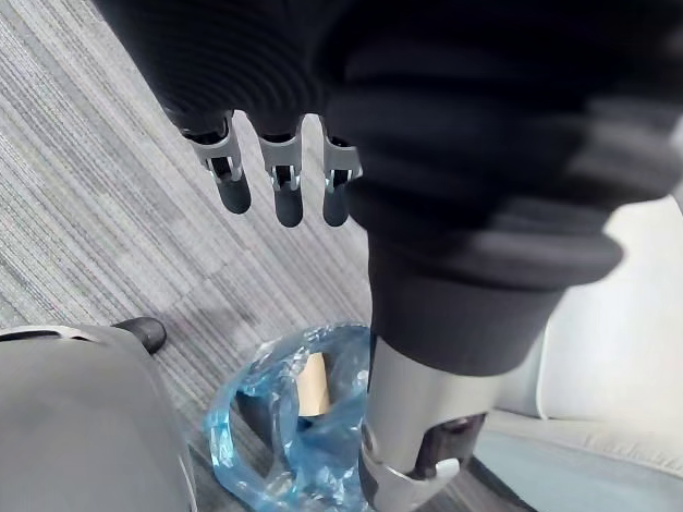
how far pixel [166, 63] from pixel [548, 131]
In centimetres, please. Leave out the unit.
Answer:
6.7
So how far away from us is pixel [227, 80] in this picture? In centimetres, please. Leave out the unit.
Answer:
6.6
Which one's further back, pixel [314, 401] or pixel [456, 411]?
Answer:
pixel [314, 401]
